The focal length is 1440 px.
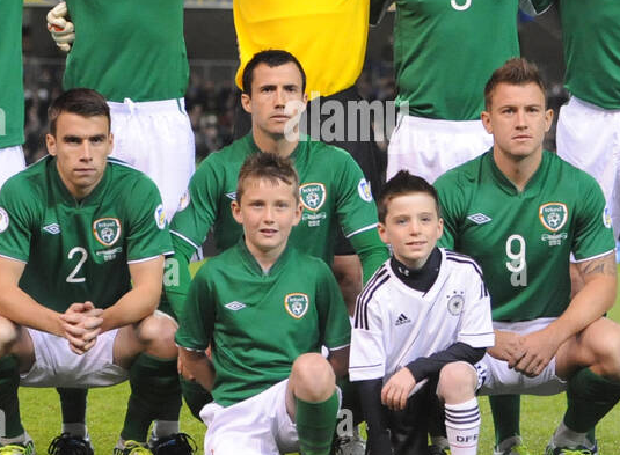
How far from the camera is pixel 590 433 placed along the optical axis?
19.0 feet

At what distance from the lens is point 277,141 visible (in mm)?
5559

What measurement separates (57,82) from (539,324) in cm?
2653

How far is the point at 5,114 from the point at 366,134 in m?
1.60

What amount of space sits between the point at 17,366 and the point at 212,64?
85.1 ft

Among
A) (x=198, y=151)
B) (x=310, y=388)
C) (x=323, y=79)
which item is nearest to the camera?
(x=310, y=388)

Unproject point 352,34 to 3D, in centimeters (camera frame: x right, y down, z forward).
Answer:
(18, -82, 608)

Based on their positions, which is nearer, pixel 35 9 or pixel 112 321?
pixel 112 321

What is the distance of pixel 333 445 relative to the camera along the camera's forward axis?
17.1 ft

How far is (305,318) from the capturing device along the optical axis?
17.4 feet

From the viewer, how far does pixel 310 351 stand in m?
5.35

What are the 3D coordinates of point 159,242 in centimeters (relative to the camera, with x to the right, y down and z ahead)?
(-59, 6, 562)

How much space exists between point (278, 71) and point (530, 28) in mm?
26245

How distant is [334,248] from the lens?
588cm

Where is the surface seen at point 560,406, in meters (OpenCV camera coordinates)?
(1.50, 1.08, 8.63)

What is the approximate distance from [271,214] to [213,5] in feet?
82.7

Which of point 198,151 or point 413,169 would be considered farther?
point 198,151

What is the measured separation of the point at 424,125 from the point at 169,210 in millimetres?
1163

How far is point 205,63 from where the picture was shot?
103ft

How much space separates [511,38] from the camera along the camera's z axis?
618cm

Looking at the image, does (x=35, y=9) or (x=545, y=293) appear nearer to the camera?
(x=545, y=293)

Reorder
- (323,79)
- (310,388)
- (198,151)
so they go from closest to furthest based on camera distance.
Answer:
(310,388)
(323,79)
(198,151)

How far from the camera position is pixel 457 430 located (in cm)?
504
